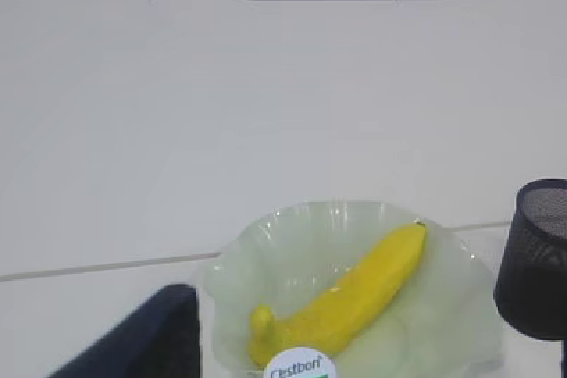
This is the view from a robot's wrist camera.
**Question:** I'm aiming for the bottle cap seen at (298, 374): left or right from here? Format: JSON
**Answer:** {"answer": "left"}

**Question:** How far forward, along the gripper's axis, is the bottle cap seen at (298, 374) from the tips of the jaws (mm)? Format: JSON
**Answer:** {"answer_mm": 138}

